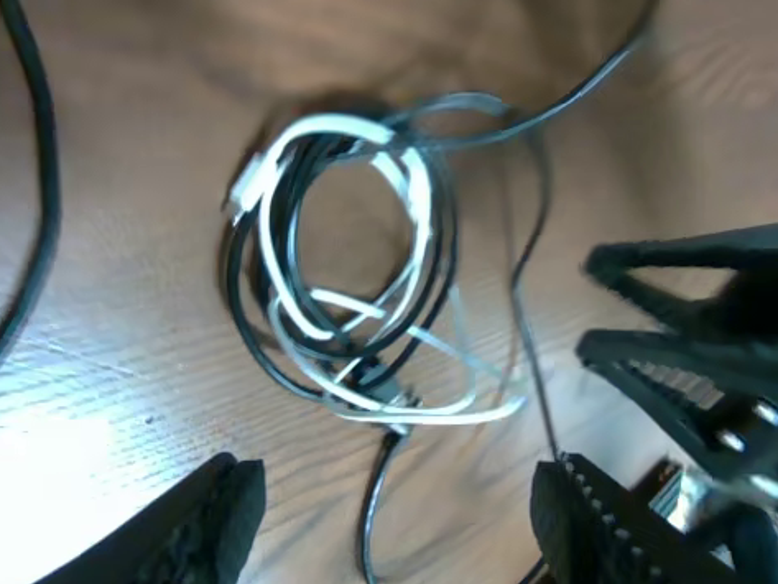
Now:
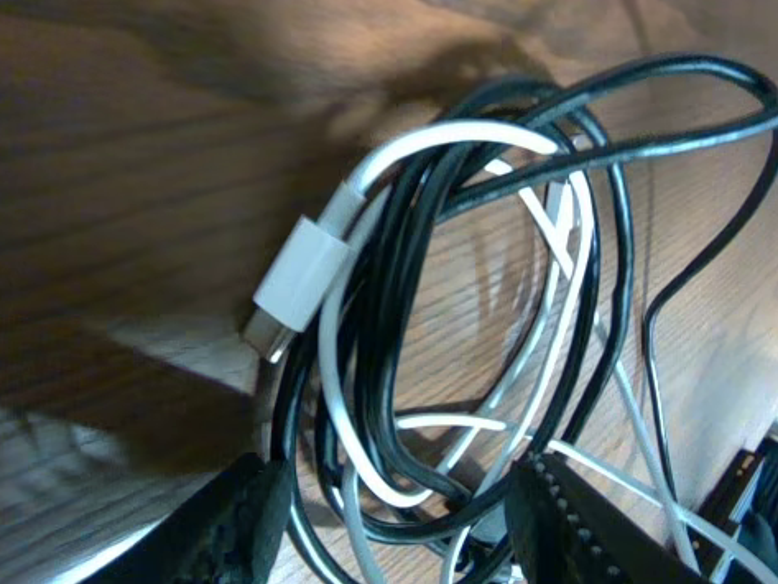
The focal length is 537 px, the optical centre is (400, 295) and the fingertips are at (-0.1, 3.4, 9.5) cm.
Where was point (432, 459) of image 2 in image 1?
[335, 330]
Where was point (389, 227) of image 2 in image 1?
[295, 166]
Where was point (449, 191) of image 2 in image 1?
[327, 153]
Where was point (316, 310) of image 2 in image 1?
[257, 201]
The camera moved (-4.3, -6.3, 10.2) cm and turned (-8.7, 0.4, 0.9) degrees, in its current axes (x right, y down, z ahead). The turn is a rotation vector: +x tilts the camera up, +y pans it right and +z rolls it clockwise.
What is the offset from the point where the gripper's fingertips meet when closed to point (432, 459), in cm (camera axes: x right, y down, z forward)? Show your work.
Same point in image 1: (335, 330)
Lens distortion: small
With the camera's turn undone = (335, 330) rotated by (8.7, -0.4, -0.9) degrees = (331, 249)
Shift in y = 249 - 459 = -210 px
Pixels from centre = 249 - 295 = -46 px
Depth = (focal length · move down - pixels from centre · move ahead) / shift = (537 · (-6.3) - (-46) · 10.2) / (-210) = (-3383.1 - (-469.2)) / (-210) = -2913.9 / (-210) = 13.9 cm
Right of the camera = (x - centre x) · depth / focal length = (432 - 400) · 13.9 / 537 = 0.8 cm
Down from the camera = (y - centre y) · depth / focal length = (459 - 295) · 13.9 / 537 = 4.2 cm
From the fingertips = (right, down, depth) - fingertips = (0.8, 4.2, 13.9) - (-0.1, 3.4, 9.5) = (0.9, 0.8, 4.4) cm
Between the fingers? no
